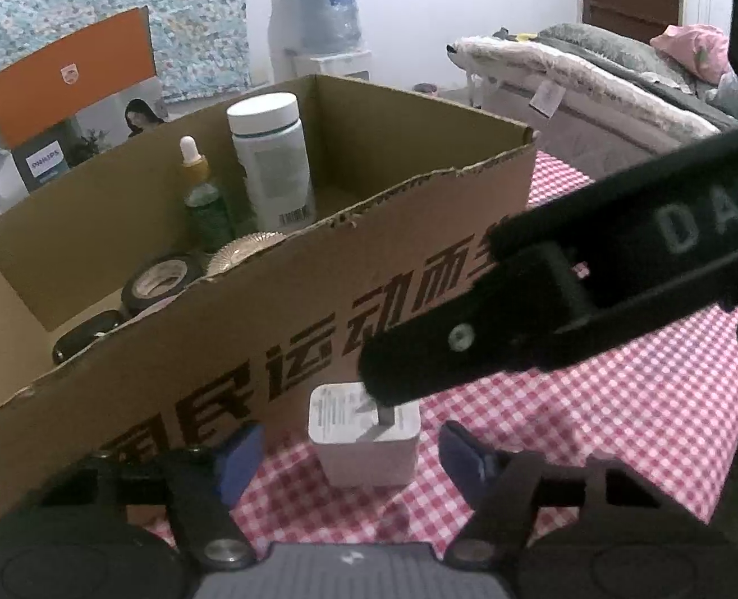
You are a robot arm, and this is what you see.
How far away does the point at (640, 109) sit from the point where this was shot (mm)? 476 mm.
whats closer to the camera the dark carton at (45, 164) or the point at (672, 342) The point at (672, 342).
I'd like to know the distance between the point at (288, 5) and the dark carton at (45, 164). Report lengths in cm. 125.9 cm.
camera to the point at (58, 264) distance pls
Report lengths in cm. 26.1 cm.
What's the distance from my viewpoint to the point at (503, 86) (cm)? 69.6 cm.
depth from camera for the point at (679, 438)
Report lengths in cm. 17.6 cm.
